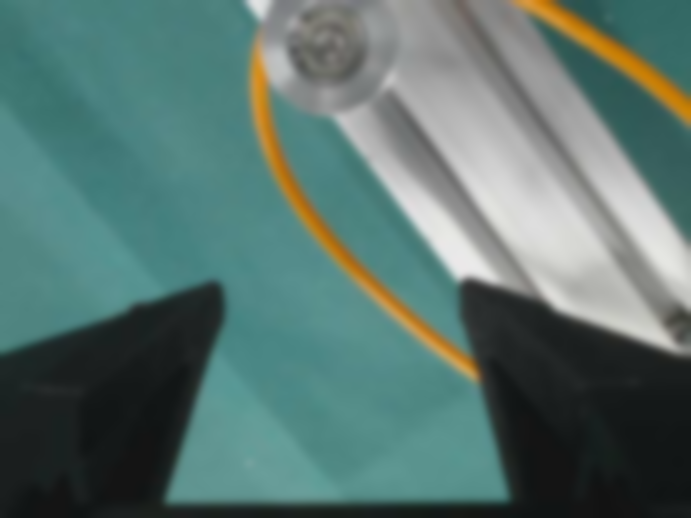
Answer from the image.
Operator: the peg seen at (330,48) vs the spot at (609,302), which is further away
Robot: the spot at (609,302)
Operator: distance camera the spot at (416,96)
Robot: 7.6 inches
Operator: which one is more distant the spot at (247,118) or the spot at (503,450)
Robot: the spot at (247,118)
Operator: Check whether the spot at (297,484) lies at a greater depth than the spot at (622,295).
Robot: yes
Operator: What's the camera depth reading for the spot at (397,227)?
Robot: 9.2 inches
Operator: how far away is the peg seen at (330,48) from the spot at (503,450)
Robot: 3.7 inches
